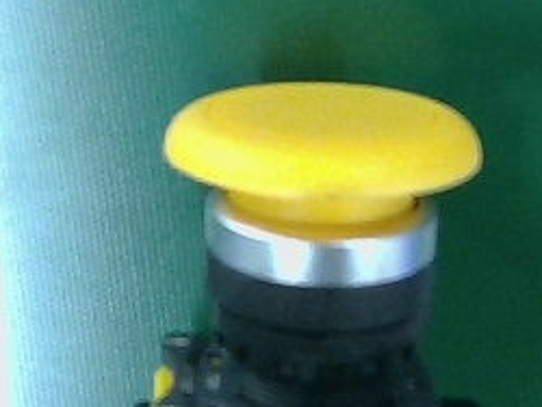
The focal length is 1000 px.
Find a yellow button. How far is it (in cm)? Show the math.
Position in the image: (300, 152)
Edges: (165, 154), (480, 154)
Size in pixels = 480 - 165 = 315 px
Real size ≈ 4.3 cm
Distance = focal length × real size / size in pixels = 1000 × 4.3 / 315 = 13.7 cm
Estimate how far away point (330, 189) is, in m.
0.129
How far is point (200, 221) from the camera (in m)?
0.159
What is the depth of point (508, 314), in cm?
15.6
